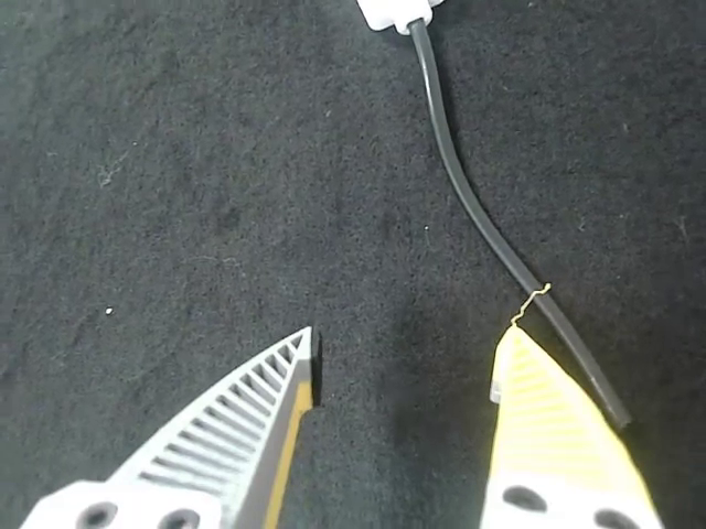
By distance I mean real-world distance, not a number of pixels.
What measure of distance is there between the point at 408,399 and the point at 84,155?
15.9 cm

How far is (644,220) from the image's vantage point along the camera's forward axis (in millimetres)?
140

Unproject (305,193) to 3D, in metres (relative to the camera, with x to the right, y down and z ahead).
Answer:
(-0.012, -0.022, 0.172)

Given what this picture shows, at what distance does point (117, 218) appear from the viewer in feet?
0.63

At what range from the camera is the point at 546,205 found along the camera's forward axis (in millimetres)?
148

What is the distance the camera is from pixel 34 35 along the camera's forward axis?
0.23 m

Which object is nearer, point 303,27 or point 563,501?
point 563,501

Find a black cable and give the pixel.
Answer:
[474, 209]

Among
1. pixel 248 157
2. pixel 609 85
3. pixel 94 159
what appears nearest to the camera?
pixel 609 85

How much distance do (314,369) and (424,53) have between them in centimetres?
10.9

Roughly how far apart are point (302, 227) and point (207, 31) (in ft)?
0.31

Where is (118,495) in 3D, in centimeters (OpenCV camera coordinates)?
(-3.3, 3.5, 7.5)

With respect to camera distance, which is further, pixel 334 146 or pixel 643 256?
pixel 334 146

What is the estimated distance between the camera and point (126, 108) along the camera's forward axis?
203mm

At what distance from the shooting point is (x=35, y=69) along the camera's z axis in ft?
0.73

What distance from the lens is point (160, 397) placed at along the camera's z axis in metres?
0.17

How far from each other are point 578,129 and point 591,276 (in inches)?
1.75

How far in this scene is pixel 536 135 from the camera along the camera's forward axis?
153 mm
